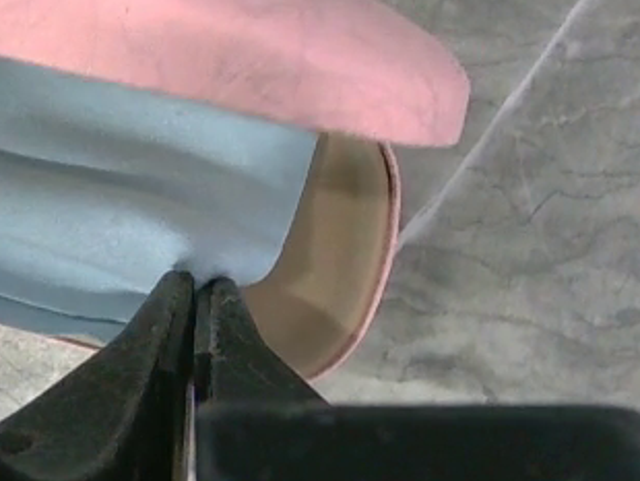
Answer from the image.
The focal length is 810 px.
Q1. Would you say the spot at (583, 164) lies more than 3 inches from where the camera is?
A1. yes

Q2. Would you say the spot at (374, 318) lies more than 3 inches from where the camera is?
A2. yes

Q3. Would you say the spot at (564, 149) lies more than 4.6 inches from where the camera is?
A3. yes

Q4. Would you say the spot at (106, 331) lies more than 10 inches from where the camera is?
A4. no

Q5. Would you say the spot at (630, 81) lies more than 5.1 inches from where the camera is?
A5. yes

Q6. Would you say the spot at (321, 354) lies more than 5 inches from where the camera is?
A6. yes

Q7. How far are the spot at (630, 81) and the spot at (581, 215) from each other? (Unit: inches)
A7. Best guess: 1.1 inches.

Q8. Depth estimate for the spot at (581, 215), please. (Unit: inches)
A8. Roughly 6.6 inches.

